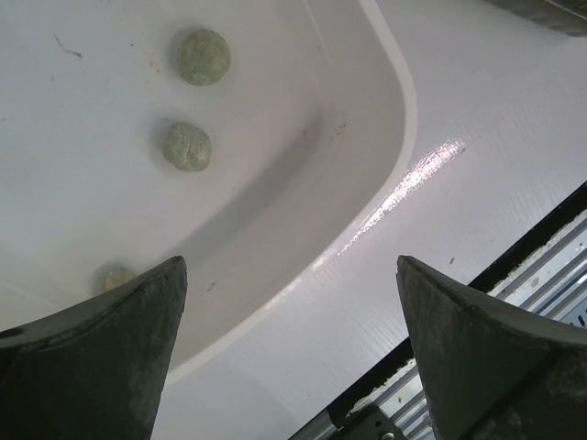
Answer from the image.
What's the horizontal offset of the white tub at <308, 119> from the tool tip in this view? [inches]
Right by 0.5 in.
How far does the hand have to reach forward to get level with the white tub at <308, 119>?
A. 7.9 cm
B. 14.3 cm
B.
